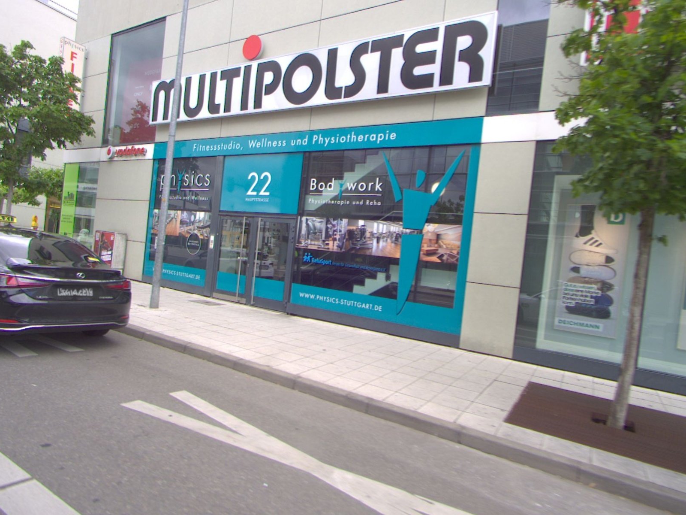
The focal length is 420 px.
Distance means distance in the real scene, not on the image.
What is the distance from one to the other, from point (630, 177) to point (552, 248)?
381 cm

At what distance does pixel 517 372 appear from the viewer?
653 centimetres

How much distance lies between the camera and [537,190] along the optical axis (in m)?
7.37

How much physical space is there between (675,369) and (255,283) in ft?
28.0

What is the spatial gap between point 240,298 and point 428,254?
5.08 meters

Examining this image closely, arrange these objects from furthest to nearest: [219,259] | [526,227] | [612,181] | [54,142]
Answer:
[54,142] → [219,259] → [526,227] → [612,181]

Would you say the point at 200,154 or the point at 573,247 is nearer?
the point at 573,247

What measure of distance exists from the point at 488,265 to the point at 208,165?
7.91m

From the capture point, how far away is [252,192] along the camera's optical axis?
10.7 meters

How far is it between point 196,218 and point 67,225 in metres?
6.95

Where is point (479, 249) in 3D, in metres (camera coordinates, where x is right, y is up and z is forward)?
(2.47, 0.13, 7.70)

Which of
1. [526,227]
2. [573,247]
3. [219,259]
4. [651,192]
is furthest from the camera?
[219,259]

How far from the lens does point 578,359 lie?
6760 mm

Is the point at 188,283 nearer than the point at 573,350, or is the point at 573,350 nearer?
the point at 573,350

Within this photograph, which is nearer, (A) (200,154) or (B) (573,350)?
(B) (573,350)

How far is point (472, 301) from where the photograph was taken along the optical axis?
7726 millimetres

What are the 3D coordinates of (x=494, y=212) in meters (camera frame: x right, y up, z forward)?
(2.72, 0.77, 7.60)

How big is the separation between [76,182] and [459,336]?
1457 centimetres

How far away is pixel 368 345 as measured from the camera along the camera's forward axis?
7374 millimetres

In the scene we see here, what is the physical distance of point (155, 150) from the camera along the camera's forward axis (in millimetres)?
12886

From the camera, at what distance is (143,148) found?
13.3 metres

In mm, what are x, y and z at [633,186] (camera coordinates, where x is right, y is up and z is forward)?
(2852, 669, 4183)

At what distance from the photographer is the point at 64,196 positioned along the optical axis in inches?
619
